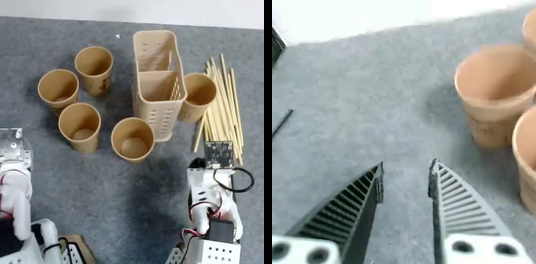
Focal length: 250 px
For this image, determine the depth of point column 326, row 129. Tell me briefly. 366 mm from the camera.
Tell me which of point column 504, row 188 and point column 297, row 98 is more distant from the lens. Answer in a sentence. Point column 297, row 98 is the farther one.
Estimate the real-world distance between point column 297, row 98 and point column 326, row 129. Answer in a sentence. That's roughly 110 mm.
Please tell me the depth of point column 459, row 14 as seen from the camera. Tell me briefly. Roughly 437 mm from the viewpoint.
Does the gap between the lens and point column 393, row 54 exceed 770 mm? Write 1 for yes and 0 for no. 0
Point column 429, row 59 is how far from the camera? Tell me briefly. Roughly 391 mm.
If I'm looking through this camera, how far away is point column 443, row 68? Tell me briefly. Depth: 369 mm.
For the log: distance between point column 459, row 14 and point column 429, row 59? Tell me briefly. Approximately 115 mm.
